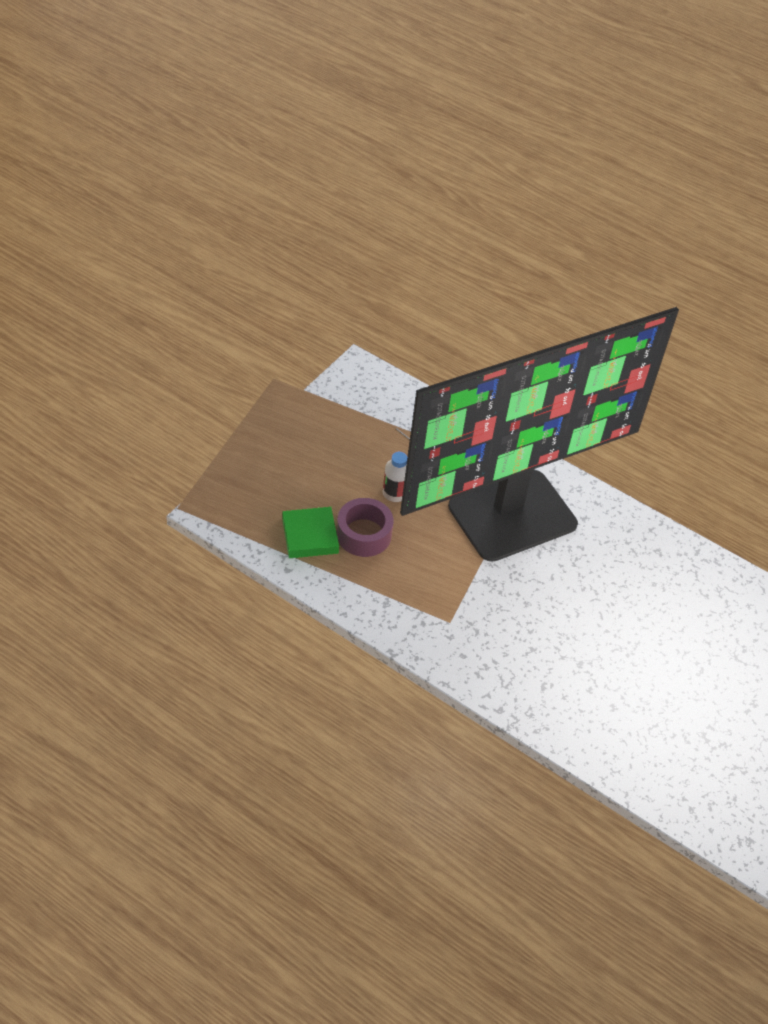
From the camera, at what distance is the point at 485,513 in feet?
8.41

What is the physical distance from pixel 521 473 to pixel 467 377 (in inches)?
14.19

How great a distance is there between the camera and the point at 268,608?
3514mm

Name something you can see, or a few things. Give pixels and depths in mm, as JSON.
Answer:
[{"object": "box", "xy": [310, 532], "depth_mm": 2483}, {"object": "bottle", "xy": [395, 477], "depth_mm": 2521}]

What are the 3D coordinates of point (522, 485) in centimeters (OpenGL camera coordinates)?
(26.7, 5.1, -252.0)

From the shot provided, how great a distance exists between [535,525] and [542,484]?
10.8cm

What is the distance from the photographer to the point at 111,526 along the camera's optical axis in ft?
11.97

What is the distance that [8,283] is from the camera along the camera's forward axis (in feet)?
13.89

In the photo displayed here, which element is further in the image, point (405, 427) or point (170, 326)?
point (170, 326)

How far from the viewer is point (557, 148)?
4.91m

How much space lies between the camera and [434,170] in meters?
4.77

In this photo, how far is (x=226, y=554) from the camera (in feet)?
8.10

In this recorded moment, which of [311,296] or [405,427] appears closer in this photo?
[405,427]

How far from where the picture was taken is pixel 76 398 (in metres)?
3.94

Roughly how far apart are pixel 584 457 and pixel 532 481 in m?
1.36

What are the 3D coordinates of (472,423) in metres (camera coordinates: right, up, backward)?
(0.154, 0.154, -2.267)

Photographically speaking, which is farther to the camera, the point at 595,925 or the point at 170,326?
the point at 170,326

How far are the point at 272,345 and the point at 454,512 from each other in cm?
174.1
